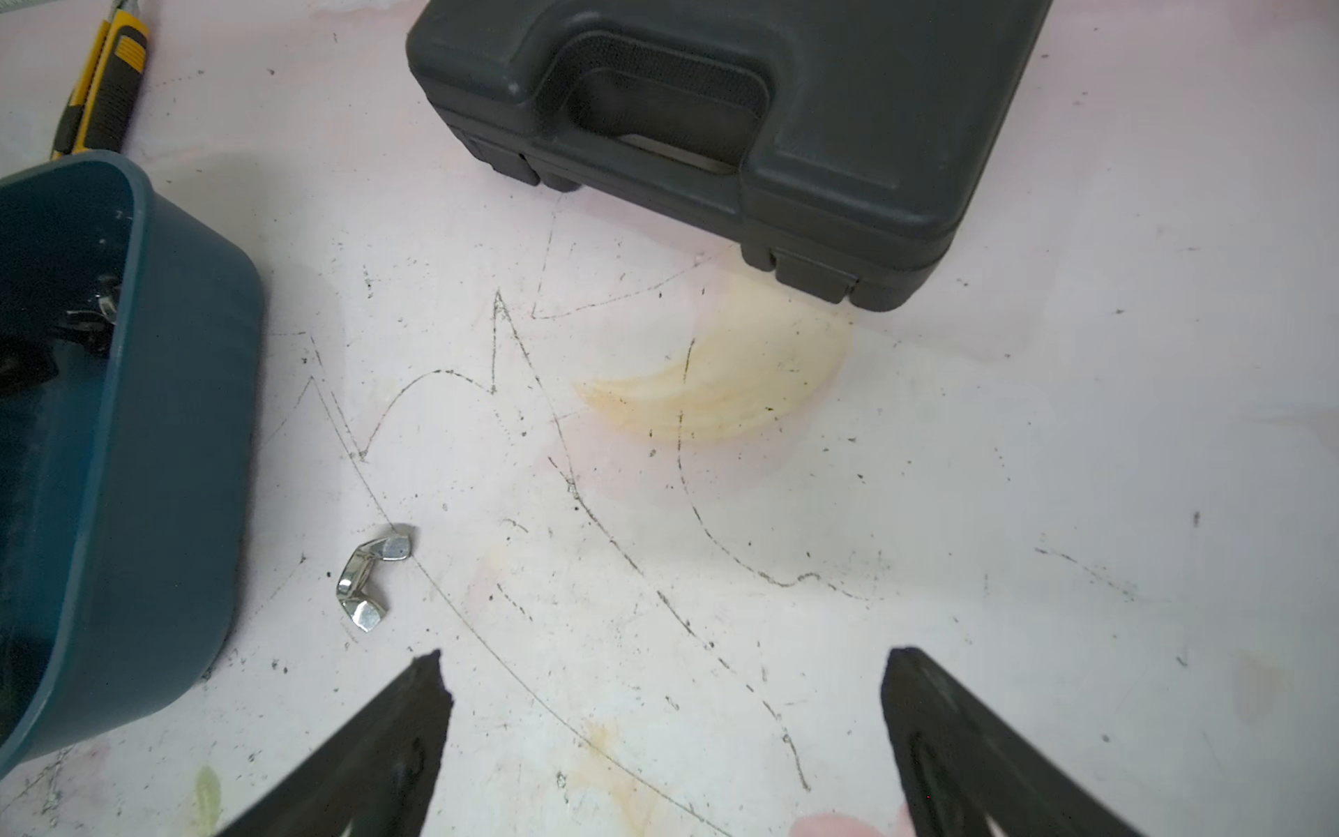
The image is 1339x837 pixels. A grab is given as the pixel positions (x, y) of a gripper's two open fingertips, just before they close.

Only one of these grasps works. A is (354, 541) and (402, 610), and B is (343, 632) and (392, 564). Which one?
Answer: A

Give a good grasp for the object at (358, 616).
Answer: [[345, 557], [407, 594]]

